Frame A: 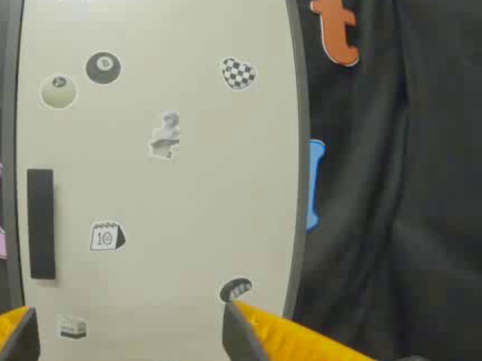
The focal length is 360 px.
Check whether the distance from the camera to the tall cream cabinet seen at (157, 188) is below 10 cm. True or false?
false

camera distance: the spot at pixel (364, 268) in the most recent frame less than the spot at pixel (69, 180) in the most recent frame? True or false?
false

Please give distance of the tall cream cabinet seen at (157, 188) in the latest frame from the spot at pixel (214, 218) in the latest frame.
The real-world distance between the tall cream cabinet seen at (157, 188) in the latest frame and the spot at pixel (214, 218) in the latest frame is approximately 7.1 cm.

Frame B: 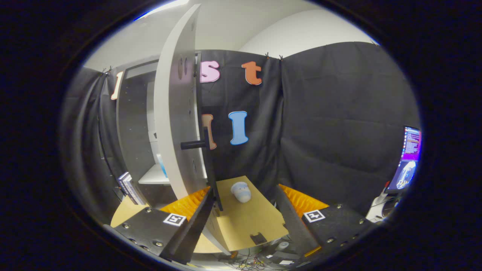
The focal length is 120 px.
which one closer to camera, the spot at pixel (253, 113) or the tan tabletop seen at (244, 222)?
From the camera's viewpoint, the closer of the spot at pixel (253, 113) and the tan tabletop seen at (244, 222) is the tan tabletop seen at (244, 222).

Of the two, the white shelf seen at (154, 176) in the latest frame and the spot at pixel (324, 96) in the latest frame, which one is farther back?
Of the white shelf seen at (154, 176) in the latest frame and the spot at pixel (324, 96) in the latest frame, the more distant from the viewpoint is the spot at pixel (324, 96) in the latest frame.

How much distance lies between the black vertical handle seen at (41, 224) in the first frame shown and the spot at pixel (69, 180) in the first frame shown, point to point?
The spot at pixel (69, 180) in the first frame shown lies at a distance from the black vertical handle seen at (41, 224) in the first frame shown of about 5.9 cm.

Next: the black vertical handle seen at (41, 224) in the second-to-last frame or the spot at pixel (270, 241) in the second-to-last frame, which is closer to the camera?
Depth-wise, of the black vertical handle seen at (41, 224) in the second-to-last frame and the spot at pixel (270, 241) in the second-to-last frame, the nearer is the black vertical handle seen at (41, 224) in the second-to-last frame.

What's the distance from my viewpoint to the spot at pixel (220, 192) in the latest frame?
The spot at pixel (220, 192) in the latest frame has a depth from the camera of 84.2 cm.

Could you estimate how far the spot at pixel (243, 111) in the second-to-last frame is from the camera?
From where the picture was taken, the spot at pixel (243, 111) in the second-to-last frame is about 38.0 cm away.

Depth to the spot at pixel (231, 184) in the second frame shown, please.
The distance between the lens and the spot at pixel (231, 184) in the second frame shown is 95.5 cm.

